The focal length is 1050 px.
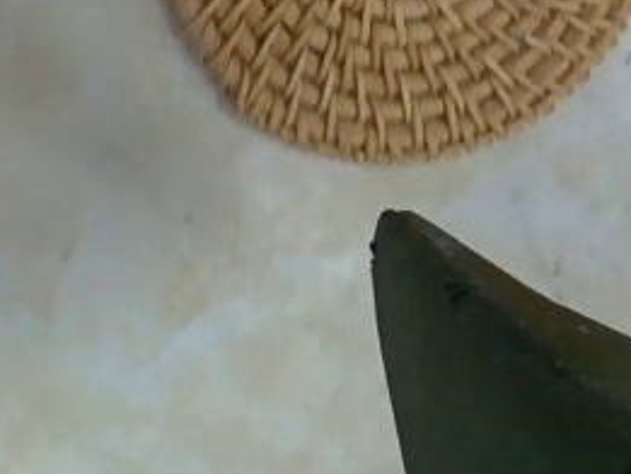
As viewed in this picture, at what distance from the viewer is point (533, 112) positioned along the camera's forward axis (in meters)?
0.214

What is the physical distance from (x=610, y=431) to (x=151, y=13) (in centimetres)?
13.0

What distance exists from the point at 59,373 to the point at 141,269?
27 millimetres

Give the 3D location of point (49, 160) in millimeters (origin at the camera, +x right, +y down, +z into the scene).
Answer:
(-51, -14, 193)

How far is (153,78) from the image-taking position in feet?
0.637

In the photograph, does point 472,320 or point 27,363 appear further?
point 27,363

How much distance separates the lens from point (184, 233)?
20.5 cm

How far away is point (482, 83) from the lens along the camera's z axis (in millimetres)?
209

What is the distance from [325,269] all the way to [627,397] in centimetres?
12.7

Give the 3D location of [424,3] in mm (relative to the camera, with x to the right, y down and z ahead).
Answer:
(20, -44, 200)

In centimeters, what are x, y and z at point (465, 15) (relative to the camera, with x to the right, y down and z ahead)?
(2.8, -4.2, 20.2)

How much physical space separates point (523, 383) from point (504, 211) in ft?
0.408

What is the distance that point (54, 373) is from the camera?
206mm

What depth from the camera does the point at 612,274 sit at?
0.233 metres

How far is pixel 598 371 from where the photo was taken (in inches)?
3.82

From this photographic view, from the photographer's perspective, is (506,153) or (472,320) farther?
(506,153)

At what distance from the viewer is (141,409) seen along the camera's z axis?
0.214 meters

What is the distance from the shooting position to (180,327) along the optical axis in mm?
211

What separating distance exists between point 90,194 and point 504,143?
0.083 m

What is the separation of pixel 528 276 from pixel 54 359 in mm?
98
